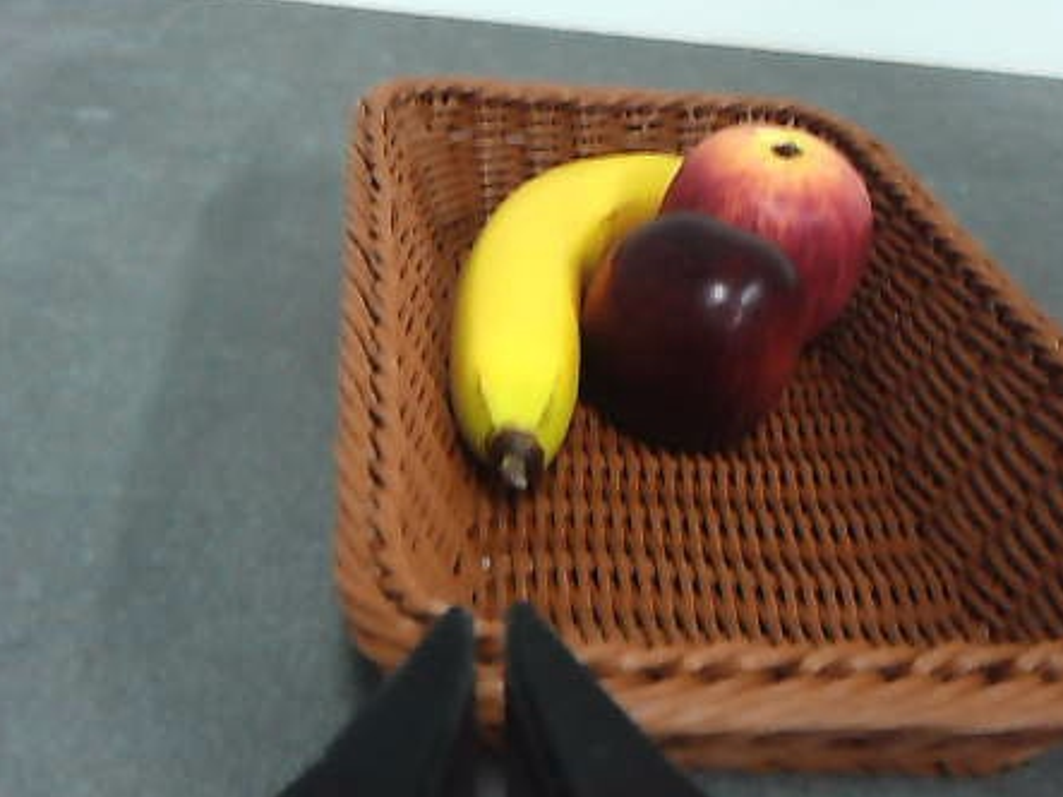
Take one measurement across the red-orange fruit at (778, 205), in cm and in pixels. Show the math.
Real size: about 6.5 cm
Opposite edges: (708, 140), (857, 279)
Size in the image = sqrt((857 - 708)^2 + (279 - 140)^2) = 204 px
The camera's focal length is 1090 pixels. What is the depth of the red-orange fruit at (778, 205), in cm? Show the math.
Distance from the camera = focal length * real size / size in the image = 1090 * 6.5 / 204 = 34.7 cm
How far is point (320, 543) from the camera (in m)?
0.288
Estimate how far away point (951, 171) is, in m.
0.563
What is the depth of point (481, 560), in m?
0.274
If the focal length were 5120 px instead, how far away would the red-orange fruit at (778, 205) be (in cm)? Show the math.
Distance from the camera = focal length * real size / size in the image = 5120 * 6.5 / 204 = 163.1 cm
